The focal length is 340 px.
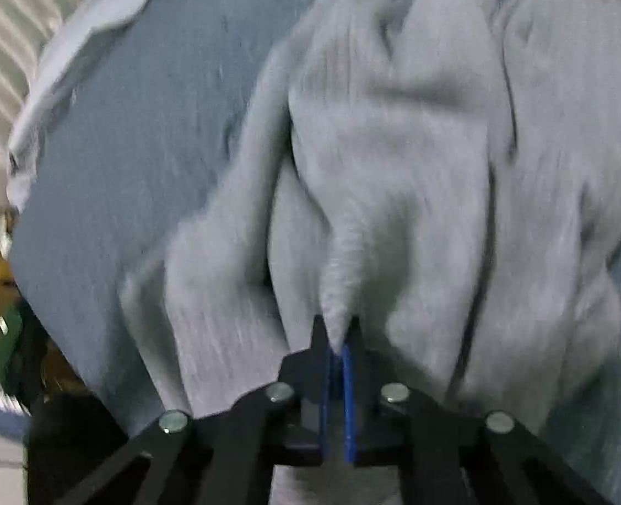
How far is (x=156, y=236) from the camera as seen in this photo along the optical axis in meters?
0.340

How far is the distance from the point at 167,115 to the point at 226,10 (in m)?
0.253

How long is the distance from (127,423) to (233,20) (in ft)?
1.914

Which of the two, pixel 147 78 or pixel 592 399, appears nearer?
pixel 592 399

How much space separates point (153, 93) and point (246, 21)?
0.194 m

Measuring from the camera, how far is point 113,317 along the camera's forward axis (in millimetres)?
334

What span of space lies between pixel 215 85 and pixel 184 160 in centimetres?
11.6

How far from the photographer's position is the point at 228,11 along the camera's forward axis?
0.479m

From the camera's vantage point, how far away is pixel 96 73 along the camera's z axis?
0.775 metres

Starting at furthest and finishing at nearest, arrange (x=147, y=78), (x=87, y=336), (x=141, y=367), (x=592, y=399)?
(x=147, y=78)
(x=87, y=336)
(x=141, y=367)
(x=592, y=399)

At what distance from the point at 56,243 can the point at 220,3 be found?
55.2 centimetres

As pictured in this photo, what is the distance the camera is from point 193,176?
34.6cm

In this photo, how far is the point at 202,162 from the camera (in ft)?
1.138

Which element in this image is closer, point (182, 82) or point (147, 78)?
point (182, 82)

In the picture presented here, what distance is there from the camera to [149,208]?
0.364 metres

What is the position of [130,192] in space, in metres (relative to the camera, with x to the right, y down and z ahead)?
(-0.240, -0.077, 0.400)

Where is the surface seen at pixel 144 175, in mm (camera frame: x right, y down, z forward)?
(-218, -98, 397)

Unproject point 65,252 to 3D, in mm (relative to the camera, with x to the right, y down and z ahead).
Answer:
(-405, 3, 453)

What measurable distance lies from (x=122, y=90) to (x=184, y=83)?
27.0 centimetres

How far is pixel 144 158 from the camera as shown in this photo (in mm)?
413

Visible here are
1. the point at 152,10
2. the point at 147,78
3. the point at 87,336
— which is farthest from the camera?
the point at 152,10

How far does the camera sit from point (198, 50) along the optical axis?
465mm

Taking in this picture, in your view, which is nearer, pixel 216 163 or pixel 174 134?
pixel 216 163
